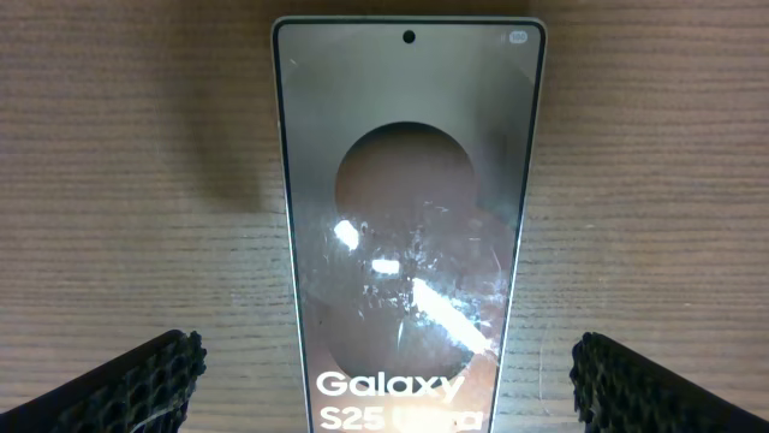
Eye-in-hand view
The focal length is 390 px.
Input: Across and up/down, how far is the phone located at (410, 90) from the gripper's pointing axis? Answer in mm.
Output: right by 7 millimeters; up by 55 millimeters
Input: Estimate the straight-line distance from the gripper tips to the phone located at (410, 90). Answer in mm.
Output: 73 millimeters
